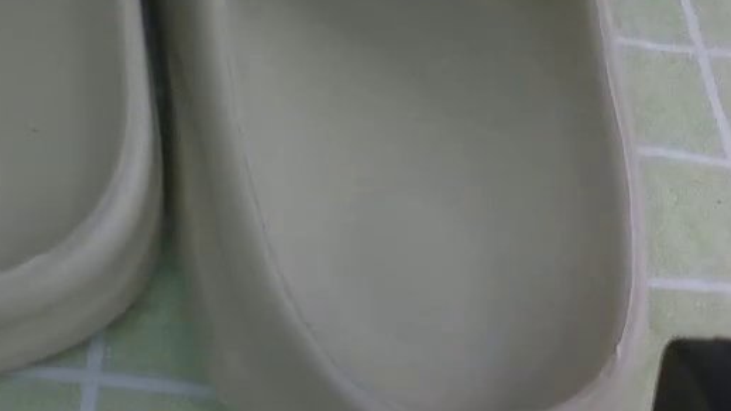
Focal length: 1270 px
**Question:** Compute the depth of the tan slide at (x=408, y=81) in camera coordinates.
[A] 28.0 cm
[B] 45.9 cm
**Answer:** [A]

**Question:** please estimate depth for the spot at (x=560, y=103)
[A] 27.3 cm
[B] 58.3 cm
**Answer:** [A]

**Question:** Give me the range from the camera to the spot at (x=109, y=400).
[A] 51.5 cm
[B] 23.8 cm
[C] 35.0 cm
[D] 75.6 cm
**Answer:** [B]

**Question:** Between the spot at (x=723, y=82) and the spot at (x=326, y=308), which is at greater depth?
[A] the spot at (x=326, y=308)
[B] the spot at (x=723, y=82)
**Answer:** [B]

